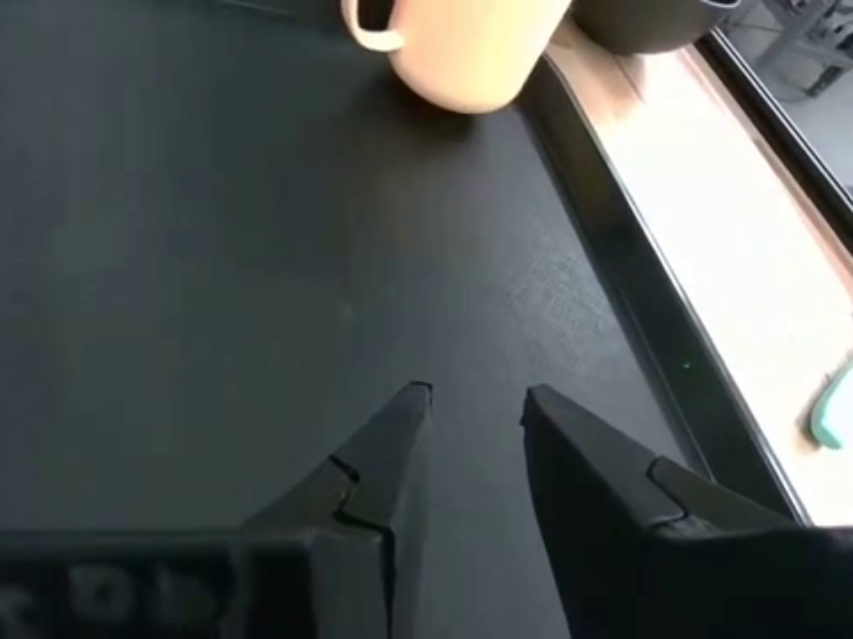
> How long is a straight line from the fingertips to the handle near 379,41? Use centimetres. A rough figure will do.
I estimate 23 centimetres.
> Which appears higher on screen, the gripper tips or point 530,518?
In the 2D image, the gripper tips appear higher than point 530,518.
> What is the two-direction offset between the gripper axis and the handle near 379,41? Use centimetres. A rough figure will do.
Move the gripper 4 centimetres to the left and 8 centimetres up.
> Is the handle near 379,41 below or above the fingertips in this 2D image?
The handle near 379,41 appears above the fingertips in the 2D image.
